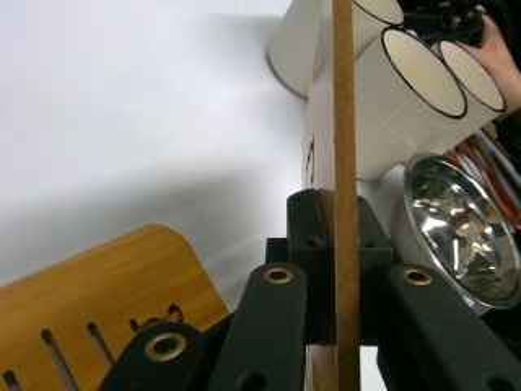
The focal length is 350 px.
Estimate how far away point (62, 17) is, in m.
0.23
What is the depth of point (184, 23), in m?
0.29
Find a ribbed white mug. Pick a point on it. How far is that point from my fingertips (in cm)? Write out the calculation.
Where the fingertips would meet: pixel (323, 219), depth ≈ 11.4 cm
Ribbed white mug: pixel (411, 106), depth ≈ 23.9 cm
Ahead = object depth − fingertip depth = 23.9 − 11.4 = 12.5 cm
Right of the fingertips ≈ 7.0 cm
Down from the fingertips ≈ -6.8 cm
Distance = √(ahead² + right² + down²) = √(12.5² + 7.0² + (-6.8)²) = 15.9 cm
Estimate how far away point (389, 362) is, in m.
0.07
